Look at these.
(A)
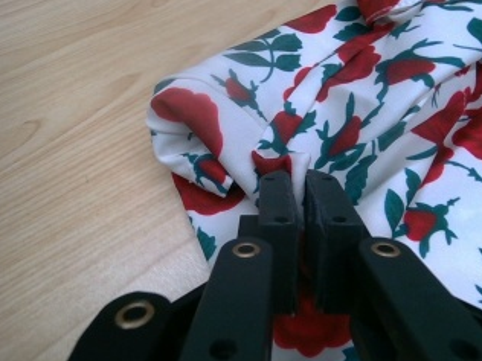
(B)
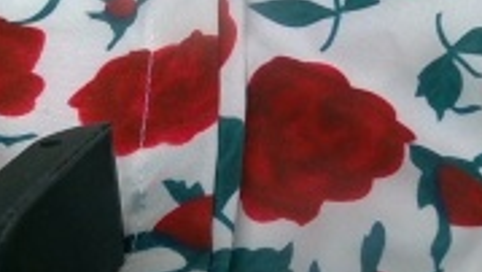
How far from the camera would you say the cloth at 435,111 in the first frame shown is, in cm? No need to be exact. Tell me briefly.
The camera is 12 centimetres from the cloth at 435,111 in the first frame shown.

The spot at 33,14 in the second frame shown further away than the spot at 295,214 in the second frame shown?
Yep

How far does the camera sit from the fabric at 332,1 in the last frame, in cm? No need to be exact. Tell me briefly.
Approximately 13 centimetres.

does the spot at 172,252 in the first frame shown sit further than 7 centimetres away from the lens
Yep

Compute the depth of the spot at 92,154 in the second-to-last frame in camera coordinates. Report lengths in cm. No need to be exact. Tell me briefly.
Somewhere near 14 centimetres.

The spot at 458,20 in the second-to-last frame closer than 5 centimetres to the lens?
Nope

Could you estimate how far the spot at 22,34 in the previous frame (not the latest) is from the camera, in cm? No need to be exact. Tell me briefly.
20 centimetres, roughly.

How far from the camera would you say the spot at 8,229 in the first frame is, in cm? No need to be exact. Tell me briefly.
The spot at 8,229 in the first frame sits about 13 centimetres away.

